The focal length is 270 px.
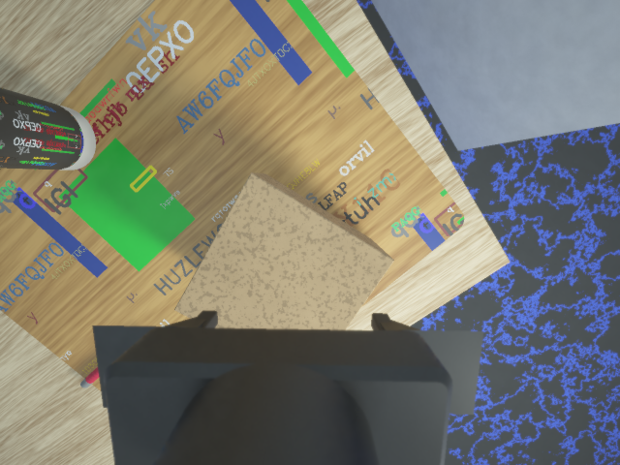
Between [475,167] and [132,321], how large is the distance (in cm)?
97.7

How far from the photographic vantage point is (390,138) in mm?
267

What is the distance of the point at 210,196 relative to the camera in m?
0.275

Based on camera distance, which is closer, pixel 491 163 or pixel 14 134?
pixel 14 134

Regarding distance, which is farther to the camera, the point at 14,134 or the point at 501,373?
the point at 501,373

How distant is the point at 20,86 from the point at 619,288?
5.224 feet

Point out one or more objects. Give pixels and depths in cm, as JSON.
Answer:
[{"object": "box", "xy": [284, 264], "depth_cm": 21.0}]

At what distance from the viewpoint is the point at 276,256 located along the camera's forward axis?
0.209 meters

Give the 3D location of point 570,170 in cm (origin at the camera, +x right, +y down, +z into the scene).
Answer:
(84.8, -20.4, 87.5)

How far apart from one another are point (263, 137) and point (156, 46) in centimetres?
12.4

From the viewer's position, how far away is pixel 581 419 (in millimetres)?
1076

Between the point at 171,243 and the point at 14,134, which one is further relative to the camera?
the point at 171,243

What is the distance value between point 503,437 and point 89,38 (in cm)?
164.0

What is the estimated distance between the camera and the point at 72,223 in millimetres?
278

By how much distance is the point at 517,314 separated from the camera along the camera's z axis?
0.976 m

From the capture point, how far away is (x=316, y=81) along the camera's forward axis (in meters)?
0.256

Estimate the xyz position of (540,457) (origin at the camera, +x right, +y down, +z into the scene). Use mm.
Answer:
(952, 932, 1110)

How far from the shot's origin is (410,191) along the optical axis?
0.914 feet
